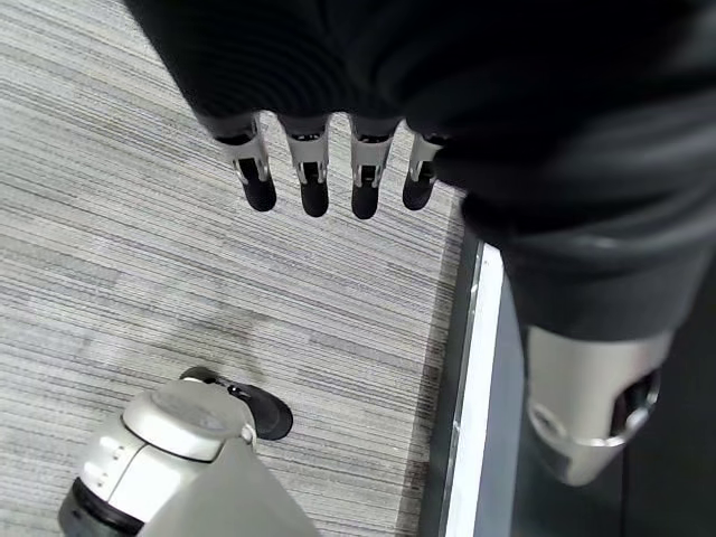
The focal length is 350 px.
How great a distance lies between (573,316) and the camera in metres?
0.049

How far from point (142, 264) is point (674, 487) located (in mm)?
906

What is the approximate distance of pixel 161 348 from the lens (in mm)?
563

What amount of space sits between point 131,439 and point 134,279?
44.5 cm

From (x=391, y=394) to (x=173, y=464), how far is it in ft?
1.674

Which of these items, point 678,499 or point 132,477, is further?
point 678,499

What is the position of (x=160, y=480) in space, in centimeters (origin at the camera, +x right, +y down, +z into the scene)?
(-11.6, 11.0, 19.9)

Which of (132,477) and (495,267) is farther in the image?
(495,267)

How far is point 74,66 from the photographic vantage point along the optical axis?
598 mm

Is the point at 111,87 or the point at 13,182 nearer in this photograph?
the point at 13,182

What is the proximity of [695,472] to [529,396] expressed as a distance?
68.3 centimetres

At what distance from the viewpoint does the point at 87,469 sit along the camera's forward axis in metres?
0.207

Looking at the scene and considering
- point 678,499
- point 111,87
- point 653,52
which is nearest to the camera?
point 653,52

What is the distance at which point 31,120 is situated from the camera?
0.560 m

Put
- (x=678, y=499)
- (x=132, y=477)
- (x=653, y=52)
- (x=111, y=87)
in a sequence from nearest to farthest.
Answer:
(x=653, y=52)
(x=132, y=477)
(x=678, y=499)
(x=111, y=87)

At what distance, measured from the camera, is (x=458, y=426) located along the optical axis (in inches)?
21.42

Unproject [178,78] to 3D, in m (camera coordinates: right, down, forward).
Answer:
(-0.038, -0.043, 0.072)

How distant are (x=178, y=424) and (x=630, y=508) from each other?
714mm

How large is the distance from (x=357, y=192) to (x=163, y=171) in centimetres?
58.8

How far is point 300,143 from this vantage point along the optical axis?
15.0cm

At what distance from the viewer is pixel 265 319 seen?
625mm

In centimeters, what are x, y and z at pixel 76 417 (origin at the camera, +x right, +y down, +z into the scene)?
(-41.8, 18.9, 50.7)

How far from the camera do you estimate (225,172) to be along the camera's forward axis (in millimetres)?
652
